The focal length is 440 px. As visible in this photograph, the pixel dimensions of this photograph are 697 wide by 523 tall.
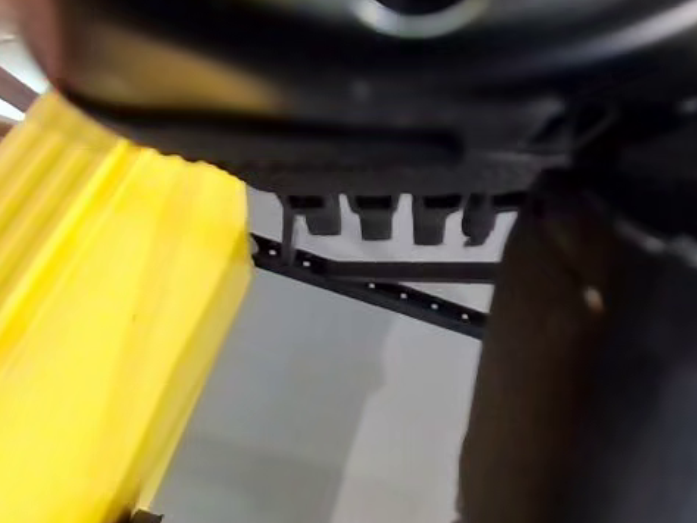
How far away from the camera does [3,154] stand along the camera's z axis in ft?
0.68

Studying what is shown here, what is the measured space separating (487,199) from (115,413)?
0.36 m

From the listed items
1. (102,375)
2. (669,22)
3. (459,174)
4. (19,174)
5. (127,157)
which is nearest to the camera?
(669,22)

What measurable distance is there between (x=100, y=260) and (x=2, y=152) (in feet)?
0.22

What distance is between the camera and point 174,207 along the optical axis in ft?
1.10

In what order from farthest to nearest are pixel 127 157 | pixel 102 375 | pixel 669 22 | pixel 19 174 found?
1. pixel 102 375
2. pixel 127 157
3. pixel 19 174
4. pixel 669 22

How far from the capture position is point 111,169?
0.769ft

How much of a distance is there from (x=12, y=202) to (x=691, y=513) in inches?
9.59

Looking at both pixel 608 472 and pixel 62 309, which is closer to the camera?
pixel 608 472

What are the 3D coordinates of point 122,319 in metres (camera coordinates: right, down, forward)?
(-0.147, 0.040, 0.304)

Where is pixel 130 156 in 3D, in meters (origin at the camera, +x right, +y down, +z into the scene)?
(-0.114, -0.054, 0.249)

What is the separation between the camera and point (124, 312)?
0.30m

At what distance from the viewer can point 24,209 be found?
20.2cm

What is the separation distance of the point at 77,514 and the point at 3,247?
0.783ft

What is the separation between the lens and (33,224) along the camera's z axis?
0.20m

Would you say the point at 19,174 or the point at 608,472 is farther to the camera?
the point at 19,174

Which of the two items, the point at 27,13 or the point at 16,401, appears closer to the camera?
the point at 27,13

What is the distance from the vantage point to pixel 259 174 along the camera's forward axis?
7.1 centimetres

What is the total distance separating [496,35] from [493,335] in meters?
0.04

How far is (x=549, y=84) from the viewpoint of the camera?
0.05 m

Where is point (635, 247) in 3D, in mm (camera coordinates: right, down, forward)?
(28, -1, 41)

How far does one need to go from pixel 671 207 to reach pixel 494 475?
4.1 centimetres

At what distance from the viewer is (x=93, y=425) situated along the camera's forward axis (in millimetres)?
309
